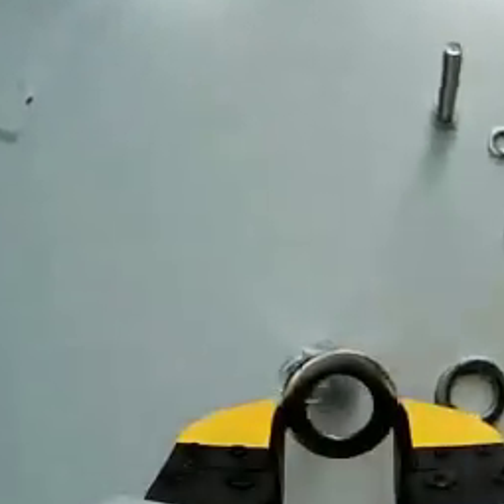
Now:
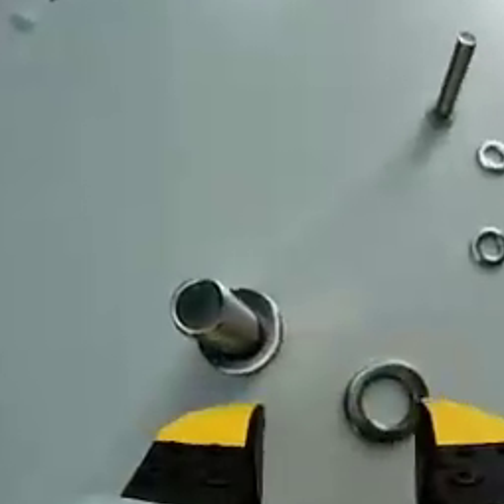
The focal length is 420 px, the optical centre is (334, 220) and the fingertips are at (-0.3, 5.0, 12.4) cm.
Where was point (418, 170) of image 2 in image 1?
[436, 178]
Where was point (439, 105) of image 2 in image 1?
[441, 111]
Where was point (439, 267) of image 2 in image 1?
[483, 264]
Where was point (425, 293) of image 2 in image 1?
[477, 291]
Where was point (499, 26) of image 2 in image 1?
out of view
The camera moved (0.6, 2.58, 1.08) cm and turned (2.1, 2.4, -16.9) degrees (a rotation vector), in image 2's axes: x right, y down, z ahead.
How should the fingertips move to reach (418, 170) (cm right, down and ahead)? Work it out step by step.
Match in image 1: (436, 178)
Lens distortion: small
Corrected for the turn = (436, 178) rotated by (-2.1, -2.4, 16.9) degrees = (423, 222)
Parallax in y = 222 - 170 = 52 px
Pixels from centre = 222 - 220 = 2 px
Depth = (focal length * move down - pixels from centre * move ahead) / parallax = (420 * 2.58 - 2 * 1.08) / 52 = (1083.6 - 2.16) / 52 = 1081.44 / 52 = 20.8 cm
Right of the camera = (x - centre x) * depth / focal length = (418 - 334) * 20.8 / 420 = 4.2 cm
Down from the camera = (y - centre y) * depth / focal length = (170 - 220) * 20.8 / 420 = -2.5 cm
From the fingertips = (right, down, depth) - fingertips = (4.2, -2.5, 20.8) - (-0.3, 5.0, 12.4) = (4.5, -7.5, 8.4) cm
Between the fingers? no
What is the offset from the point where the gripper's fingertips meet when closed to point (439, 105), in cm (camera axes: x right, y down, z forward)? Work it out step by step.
Match in image 1: (441, 111)
Lens distortion: small
Corrected for the turn = (441, 111) rotated by (-2.1, -2.4, 16.9) degrees = (446, 161)
Parallax in y = 161 - 105 = 56 px
Pixels from centre = 161 - 220 = -59 px
Depth = (focal length * move down - pixels from centre * move ahead) / parallax = (420 * 2.58 - (-59) * 1.08) / 56 = (1083.6 - (-63.72)) / 56 = 1147.32 / 56 = 20.5 cm
Right of the camera ≈ 5.4 cm
Down from the camera ≈ -5.9 cm
From the fingertips = (right, down, depth) - fingertips = (5.4, -5.9, 20.5) - (-0.3, 5.0, 12.4) = (5.7, -10.9, 8.1) cm
Between the fingers? no
